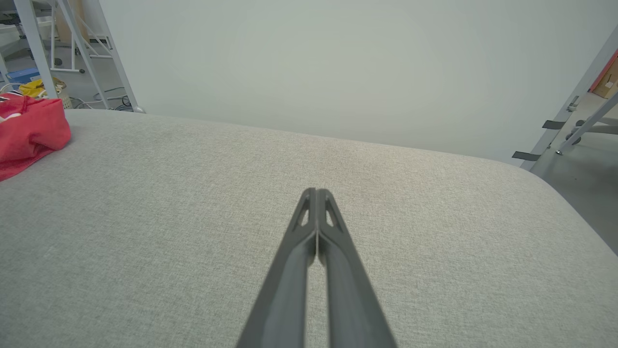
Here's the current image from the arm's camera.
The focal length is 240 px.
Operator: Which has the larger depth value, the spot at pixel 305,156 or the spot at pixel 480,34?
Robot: the spot at pixel 480,34
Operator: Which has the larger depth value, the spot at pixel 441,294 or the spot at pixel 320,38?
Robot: the spot at pixel 320,38
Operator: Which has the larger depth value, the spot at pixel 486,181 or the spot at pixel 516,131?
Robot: the spot at pixel 516,131
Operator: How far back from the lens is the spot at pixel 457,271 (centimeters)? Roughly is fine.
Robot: 24 centimeters
